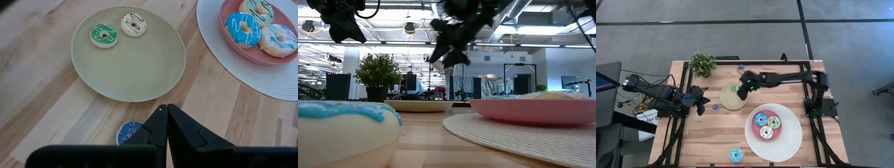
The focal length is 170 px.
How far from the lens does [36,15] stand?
322 millimetres

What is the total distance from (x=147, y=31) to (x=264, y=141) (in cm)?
29.6

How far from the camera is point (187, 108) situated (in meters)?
0.301

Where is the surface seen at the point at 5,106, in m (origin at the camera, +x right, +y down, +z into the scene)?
(-0.205, 0.032, 0.250)

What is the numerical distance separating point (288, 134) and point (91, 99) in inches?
14.22

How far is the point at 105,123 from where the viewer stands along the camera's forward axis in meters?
0.266

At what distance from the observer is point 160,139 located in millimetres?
63

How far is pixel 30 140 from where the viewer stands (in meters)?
0.239

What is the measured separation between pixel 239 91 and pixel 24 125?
0.368m

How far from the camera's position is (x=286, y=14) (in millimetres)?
478

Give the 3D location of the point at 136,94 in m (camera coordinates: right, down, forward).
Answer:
(-0.021, 0.016, 0.282)

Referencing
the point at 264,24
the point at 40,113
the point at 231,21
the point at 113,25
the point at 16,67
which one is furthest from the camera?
the point at 264,24

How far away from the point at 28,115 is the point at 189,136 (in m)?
0.266

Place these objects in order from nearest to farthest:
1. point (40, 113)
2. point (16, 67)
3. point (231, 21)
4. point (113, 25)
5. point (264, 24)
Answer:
point (40, 113) < point (16, 67) < point (113, 25) < point (231, 21) < point (264, 24)

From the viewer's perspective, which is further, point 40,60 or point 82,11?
point 82,11

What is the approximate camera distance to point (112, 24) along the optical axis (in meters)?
0.333

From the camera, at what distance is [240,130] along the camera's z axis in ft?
0.992

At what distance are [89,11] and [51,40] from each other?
0.096 m

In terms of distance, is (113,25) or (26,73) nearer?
(26,73)

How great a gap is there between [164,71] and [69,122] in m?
0.175

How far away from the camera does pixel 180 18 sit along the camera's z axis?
0.390m

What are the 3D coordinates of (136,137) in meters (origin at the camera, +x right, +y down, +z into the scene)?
(-0.004, 0.020, 0.065)
